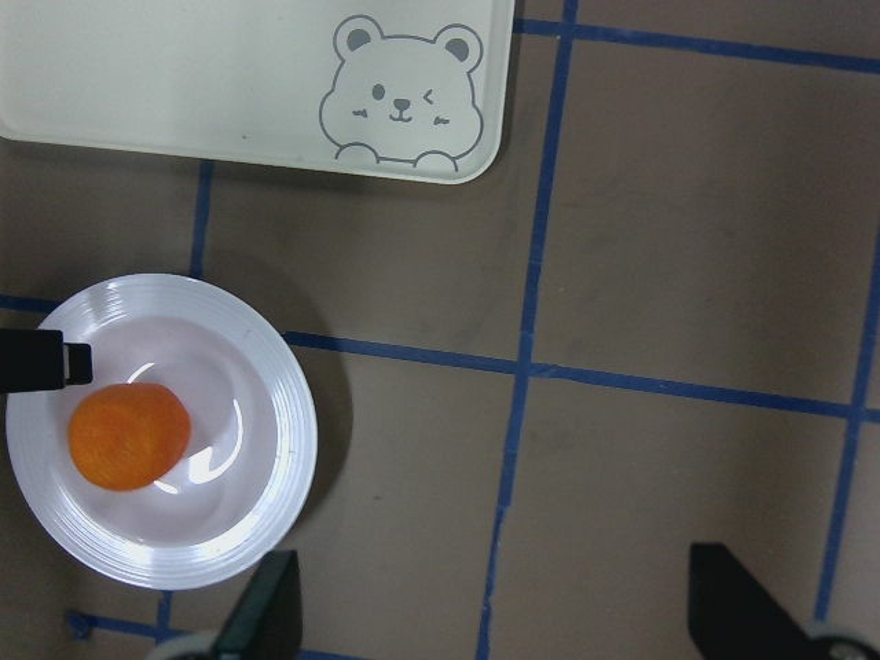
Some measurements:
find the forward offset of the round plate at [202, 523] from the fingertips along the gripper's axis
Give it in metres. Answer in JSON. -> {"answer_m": 0.297}
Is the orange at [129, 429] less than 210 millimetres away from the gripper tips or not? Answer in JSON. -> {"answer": false}
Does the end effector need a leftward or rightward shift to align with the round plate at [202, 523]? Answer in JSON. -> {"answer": "left"}
